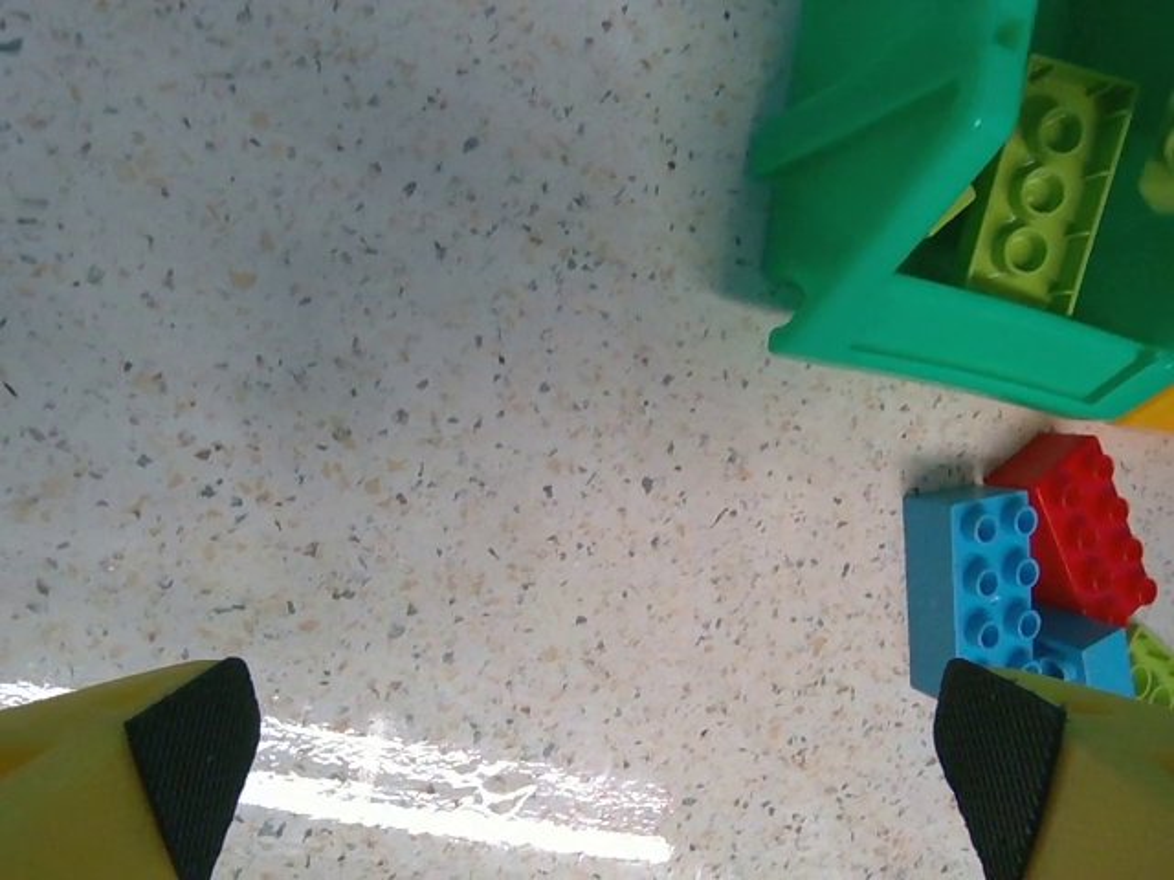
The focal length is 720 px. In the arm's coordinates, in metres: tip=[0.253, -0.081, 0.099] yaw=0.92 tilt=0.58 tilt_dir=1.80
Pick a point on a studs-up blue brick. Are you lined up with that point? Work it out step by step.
Studs-up blue brick: at (973, 572)
Spot straight below the gripper: (458, 565)
Gap right in the picture ≈ 0.146 m
Gap up in the picture ≈ -0.008 m
Picture right, in the arm's axes = (cos(yaw), sin(yaw)) = (cos(0.92), sin(0.92)) = (0.606, 0.796)
Picture up, in the arm's axes = (-sin(yaw), cos(yaw)) = (-0.796, 0.606)
Move = gap right × picture right + gap up × picture up = 0.146 × (0.606, 0.796) + (-0.008) × (-0.796, 0.606) = (0.095, 0.111) m
Target = tip + move = (0.253, -0.081) + (0.095, 0.111) = (0.348, 0.030) m
Distance to move = √(0.095² + 0.111²) = 0.146 m
Lined up (within 0.02 m)? 0.146 ≥ 0.02, so no
